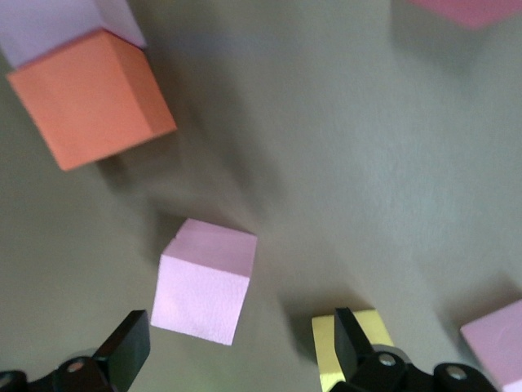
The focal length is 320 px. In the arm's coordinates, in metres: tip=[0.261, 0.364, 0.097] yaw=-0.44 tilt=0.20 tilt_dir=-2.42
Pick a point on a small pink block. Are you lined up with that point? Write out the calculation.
Small pink block: at (207, 263)
Where the gripper would land: (254, 253)
Offset right in the image ≈ -0.029 m
Offset up in the image ≈ 0.003 m
Image right, in the arm's axes = (cos(yaw), sin(yaw)) = (cos(-0.44), sin(-0.44)) = (0.905, -0.426)
Image up, in the arm's axes = (-sin(yaw), cos(yaw)) = (0.426, 0.905)
Move = offset right × image right + offset up × image up = -0.029 × (0.905, -0.426) + 0.003 × (0.426, 0.905) = (-0.025, 0.015) m
Target = tip + move = (0.261, 0.364) + (-0.025, 0.015) = (0.236, 0.379) m
Distance to move = √((-0.025)² + 0.015²) = 0.029 m
Lined up (within 0.02 m)? 0.029 ≥ 0.02, so no
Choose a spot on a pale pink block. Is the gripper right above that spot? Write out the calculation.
Pale pink block: at (35, 26)
Where the gripper would land: (254, 253)
Offset right in the image ≈ -0.112 m
Offset up in the image ≈ 0.144 m
Image right, in the arm's axes = (cos(yaw), sin(yaw)) = (cos(-0.44), sin(-0.44)) = (0.905, -0.426)
Image up, in the arm's axes = (-sin(yaw), cos(yaw)) = (0.426, 0.905)
Move = offset right × image right + offset up × image up = -0.112 × (0.905, -0.426) + 0.144 × (0.426, 0.905) = (-0.040, 0.178) m
Target = tip + move = (0.261, 0.364) + (-0.040, 0.178) = (0.221, 0.542) m
Distance to move = √((-0.040)² + 0.178²) = 0.182 m
Lined up (within 0.02 m)? 0.182 ≥ 0.02, so no
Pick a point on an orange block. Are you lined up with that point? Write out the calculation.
Orange block: at (91, 95)
Where the gripper would land: (254, 253)
Offset right in the image ≈ -0.087 m
Offset up in the image ≈ 0.108 m
Image right, in the arm's axes = (cos(yaw), sin(yaw)) = (cos(-0.44), sin(-0.44)) = (0.905, -0.426)
Image up, in the arm's axes = (-sin(yaw), cos(yaw)) = (0.426, 0.905)
Move = offset right × image right + offset up × image up = -0.087 × (0.905, -0.426) + 0.108 × (0.426, 0.905) = (-0.033, 0.135) m
Target = tip + move = (0.261, 0.364) + (-0.033, 0.135) = (0.228, 0.499) m
Distance to move = √((-0.033)² + 0.135²) = 0.139 m
Lined up (within 0.02 m)? 0.139 ≥ 0.02, so no
